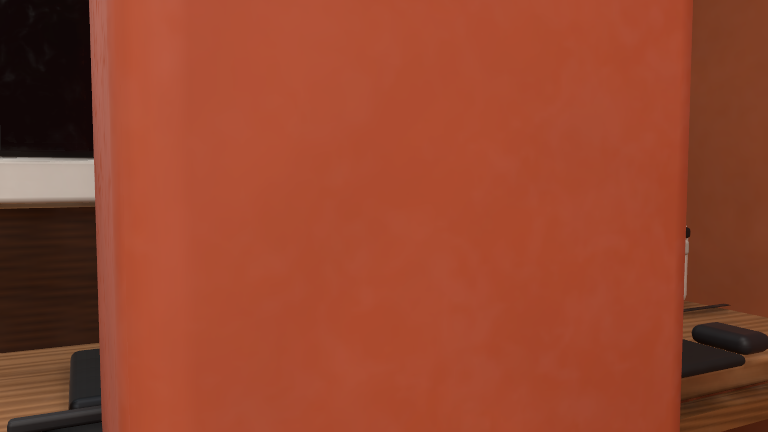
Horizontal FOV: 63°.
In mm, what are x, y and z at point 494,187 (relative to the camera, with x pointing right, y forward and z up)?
(78, 439, 20)

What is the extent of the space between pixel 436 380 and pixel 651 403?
0.215m

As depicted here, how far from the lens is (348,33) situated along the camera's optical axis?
384 millimetres

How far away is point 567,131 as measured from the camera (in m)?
0.465

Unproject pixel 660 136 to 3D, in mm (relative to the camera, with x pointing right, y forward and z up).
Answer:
(225, 508, 65)

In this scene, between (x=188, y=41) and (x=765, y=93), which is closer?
(x=188, y=41)

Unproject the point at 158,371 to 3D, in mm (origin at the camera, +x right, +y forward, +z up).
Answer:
(-127, 351, -88)

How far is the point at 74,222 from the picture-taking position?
183.2 cm

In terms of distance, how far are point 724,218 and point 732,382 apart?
946mm

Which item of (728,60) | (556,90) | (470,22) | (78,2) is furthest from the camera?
(728,60)

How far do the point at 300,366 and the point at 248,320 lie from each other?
0.045 meters

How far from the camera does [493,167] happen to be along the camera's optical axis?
0.437 meters

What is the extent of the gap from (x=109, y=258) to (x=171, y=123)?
128 millimetres

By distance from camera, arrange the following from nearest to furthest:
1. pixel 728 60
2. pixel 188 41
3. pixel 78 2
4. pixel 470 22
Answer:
pixel 188 41
pixel 470 22
pixel 78 2
pixel 728 60

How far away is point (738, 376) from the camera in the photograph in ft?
3.842

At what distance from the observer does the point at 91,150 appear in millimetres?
980

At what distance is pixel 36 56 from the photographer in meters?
0.940

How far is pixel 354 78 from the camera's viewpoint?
1.271 ft

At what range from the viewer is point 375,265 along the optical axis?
401 millimetres

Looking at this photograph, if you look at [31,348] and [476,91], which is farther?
[31,348]

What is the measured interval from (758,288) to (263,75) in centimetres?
194.0

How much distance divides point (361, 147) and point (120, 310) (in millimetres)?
173

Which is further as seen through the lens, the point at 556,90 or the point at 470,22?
the point at 556,90
